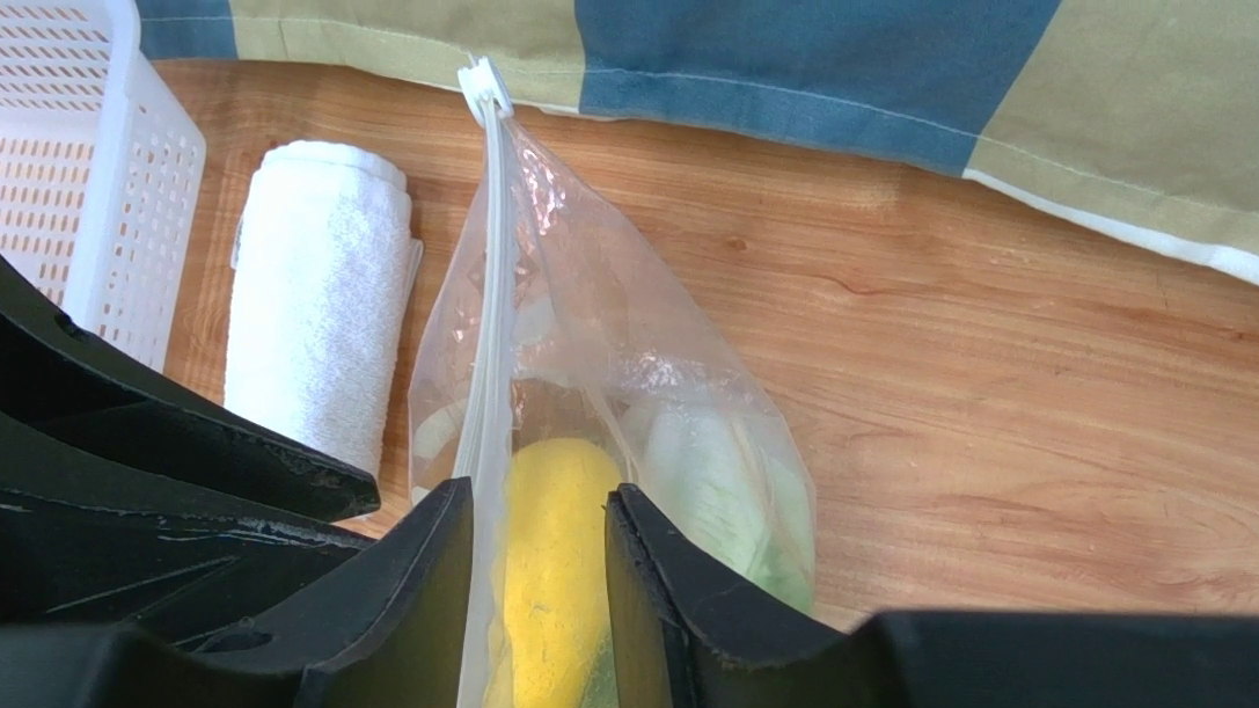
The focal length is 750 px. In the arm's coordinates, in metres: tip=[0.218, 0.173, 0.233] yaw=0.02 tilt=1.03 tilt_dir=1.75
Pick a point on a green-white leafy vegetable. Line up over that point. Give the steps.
Green-white leafy vegetable: pixel (710, 477)
Going straight down, the gripper lands at: (658, 505)
Gap right in the image ~ 0.029 m
Gap up in the image ~ 0.009 m
Image right, in the arm's axes = (cos(yaw), sin(yaw)) = (cos(0.02), sin(0.02)) = (1.000, 0.020)
Image up, in the arm's axes = (-sin(yaw), cos(yaw)) = (-0.020, 1.000)
Move = gap right * image right + gap up * image up = 0.029 * (1.000, 0.020) + 0.009 * (-0.020, 1.000) = (0.029, 0.010) m
Target = tip + move = (0.218, 0.173) + (0.029, 0.010) = (0.247, 0.183) m
Distance to move = sqrt(0.029**2 + 0.010**2) = 0.031 m
Lined up before the move (within 0.02 m)? 0.031 >= 0.02, so no
